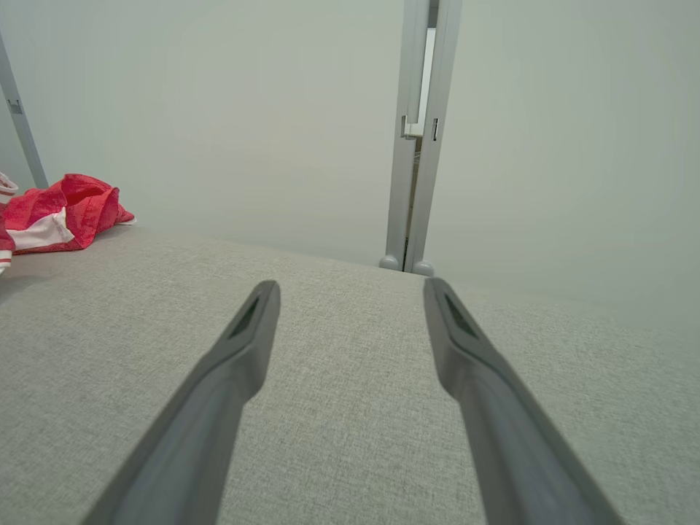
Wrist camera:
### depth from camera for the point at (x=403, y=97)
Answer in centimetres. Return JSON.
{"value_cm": 58.9}

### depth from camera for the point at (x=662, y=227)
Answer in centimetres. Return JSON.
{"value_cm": 55.3}

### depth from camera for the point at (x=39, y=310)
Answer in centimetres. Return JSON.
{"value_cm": 30.7}

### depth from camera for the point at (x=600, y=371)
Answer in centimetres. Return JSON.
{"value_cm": 27.3}

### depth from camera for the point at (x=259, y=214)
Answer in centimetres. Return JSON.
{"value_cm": 77.5}

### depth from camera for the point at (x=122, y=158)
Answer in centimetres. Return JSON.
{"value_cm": 83.1}

